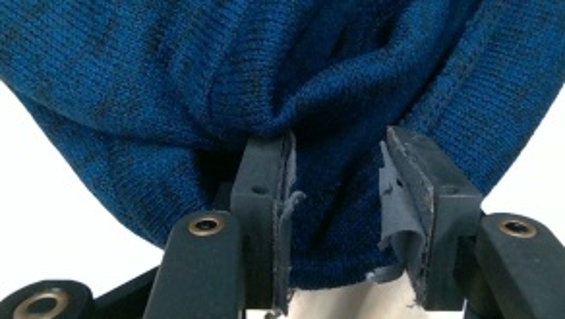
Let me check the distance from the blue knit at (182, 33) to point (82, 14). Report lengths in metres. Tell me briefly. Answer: Measured in 3D, the distance from the blue knit at (182, 33) to point (82, 14) is 0.023 metres.
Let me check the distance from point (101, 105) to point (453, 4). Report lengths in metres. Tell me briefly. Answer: Measured in 3D, the distance from point (101, 105) to point (453, 4) is 0.092 metres.
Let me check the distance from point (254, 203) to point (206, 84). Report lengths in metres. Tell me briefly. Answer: Measured in 3D, the distance from point (254, 203) to point (206, 84) is 0.031 metres.
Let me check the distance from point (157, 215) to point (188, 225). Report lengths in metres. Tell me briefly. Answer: Measured in 3D, the distance from point (157, 215) to point (188, 225) is 0.027 metres.
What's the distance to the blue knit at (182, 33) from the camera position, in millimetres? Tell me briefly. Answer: The distance between the lens and the blue knit at (182, 33) is 92 millimetres.
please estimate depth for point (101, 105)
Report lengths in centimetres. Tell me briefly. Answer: The distance from the camera to point (101, 105) is 9.3 centimetres.
